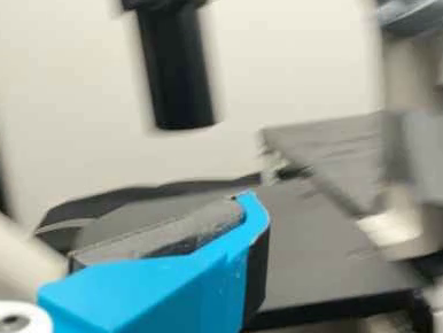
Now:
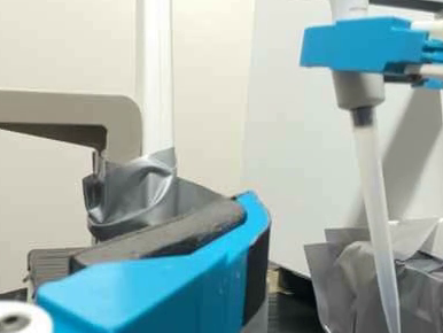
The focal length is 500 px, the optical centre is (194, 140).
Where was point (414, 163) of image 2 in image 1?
out of view
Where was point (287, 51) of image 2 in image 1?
out of view
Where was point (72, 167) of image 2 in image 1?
[271, 56]
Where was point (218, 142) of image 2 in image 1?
hidden
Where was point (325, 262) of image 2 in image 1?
out of view
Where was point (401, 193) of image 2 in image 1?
out of view
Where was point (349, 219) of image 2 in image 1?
out of view
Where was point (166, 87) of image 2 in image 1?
out of view
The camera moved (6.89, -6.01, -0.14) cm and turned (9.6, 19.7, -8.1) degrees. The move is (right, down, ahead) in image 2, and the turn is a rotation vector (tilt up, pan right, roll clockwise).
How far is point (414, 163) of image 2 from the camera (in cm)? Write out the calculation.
In image 1: out of view, so can't triangulate
Depth ≈ 48.7 cm
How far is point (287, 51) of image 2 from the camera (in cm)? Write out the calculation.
In image 1: out of view, so can't triangulate
Depth ≈ 63.9 cm
